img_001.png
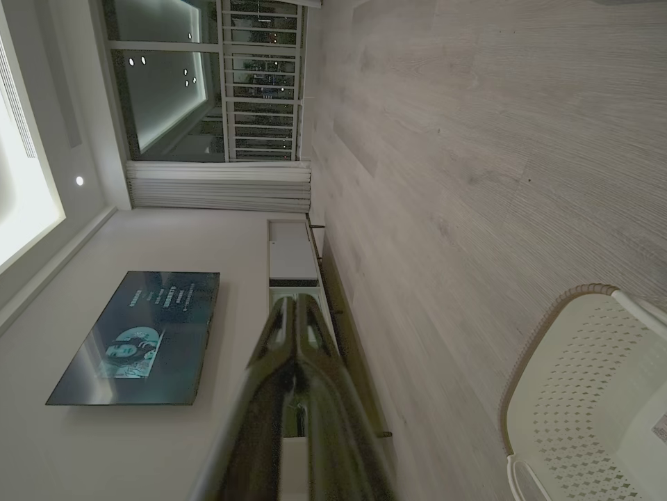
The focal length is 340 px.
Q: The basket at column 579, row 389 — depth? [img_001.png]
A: 0.51 meters
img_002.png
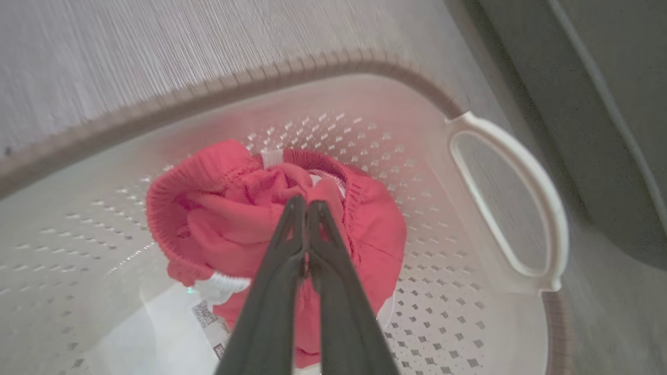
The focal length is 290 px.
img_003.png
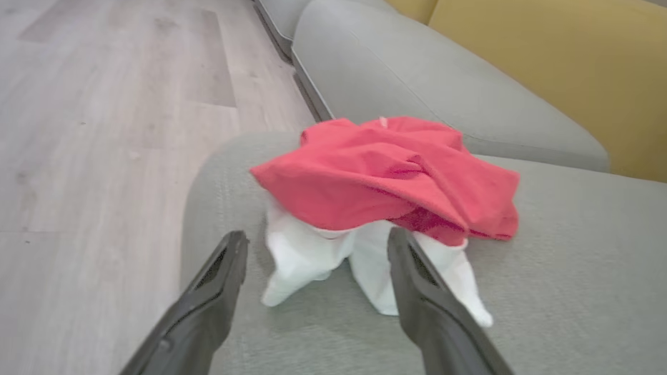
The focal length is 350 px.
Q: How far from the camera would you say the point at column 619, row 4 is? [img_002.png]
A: 0.26 meters
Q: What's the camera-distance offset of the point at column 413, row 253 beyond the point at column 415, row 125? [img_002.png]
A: 0.06 meters
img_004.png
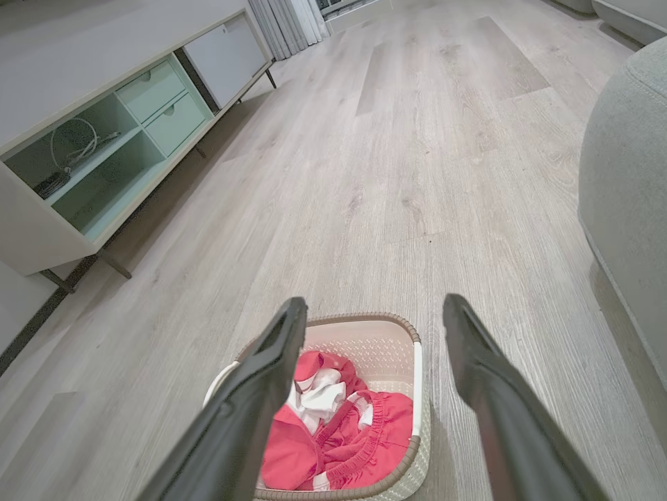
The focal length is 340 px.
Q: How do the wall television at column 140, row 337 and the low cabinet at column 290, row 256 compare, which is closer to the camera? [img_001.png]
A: The wall television
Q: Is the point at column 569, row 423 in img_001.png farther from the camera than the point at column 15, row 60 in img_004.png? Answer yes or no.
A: No
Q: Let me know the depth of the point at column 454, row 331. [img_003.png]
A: 0.08 meters
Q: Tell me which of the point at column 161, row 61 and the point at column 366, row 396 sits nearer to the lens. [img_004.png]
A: The point at column 366, row 396
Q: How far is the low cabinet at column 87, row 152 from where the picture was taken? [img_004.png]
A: 1.38 meters
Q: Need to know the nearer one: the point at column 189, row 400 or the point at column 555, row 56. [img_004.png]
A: The point at column 189, row 400
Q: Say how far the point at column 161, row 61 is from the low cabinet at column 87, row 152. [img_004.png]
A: 0.54 meters
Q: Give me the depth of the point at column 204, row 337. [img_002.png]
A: 0.24 meters
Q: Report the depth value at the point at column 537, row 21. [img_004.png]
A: 1.54 meters
